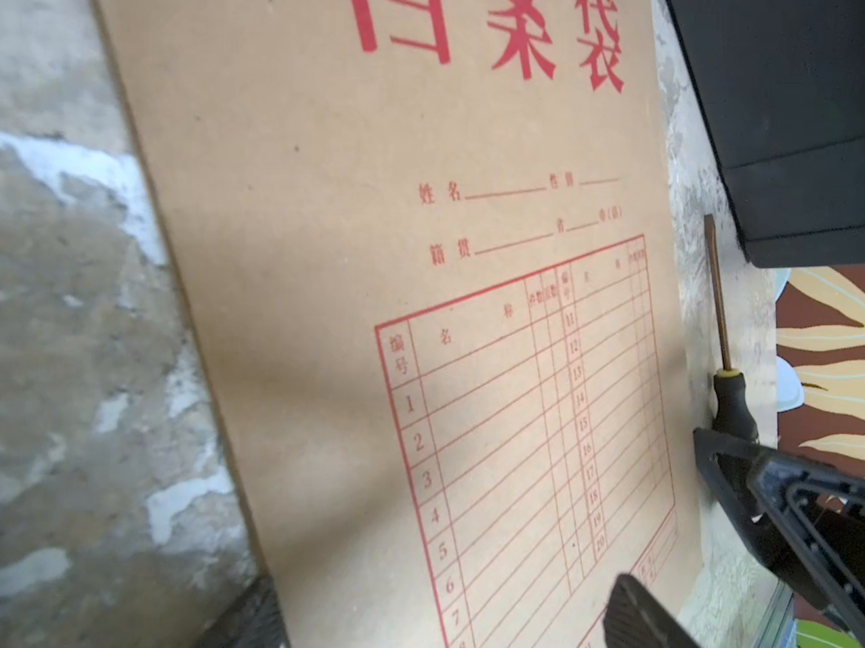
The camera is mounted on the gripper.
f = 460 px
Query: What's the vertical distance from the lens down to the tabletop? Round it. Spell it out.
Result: Four inches
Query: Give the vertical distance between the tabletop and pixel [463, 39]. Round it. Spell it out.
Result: Zero inches
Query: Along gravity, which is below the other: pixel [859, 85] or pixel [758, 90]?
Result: Pixel [758, 90]
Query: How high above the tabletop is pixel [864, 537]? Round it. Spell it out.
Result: Three inches
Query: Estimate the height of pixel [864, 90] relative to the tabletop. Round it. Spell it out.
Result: Three inches
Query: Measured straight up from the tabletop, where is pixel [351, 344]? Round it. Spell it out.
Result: Zero inches
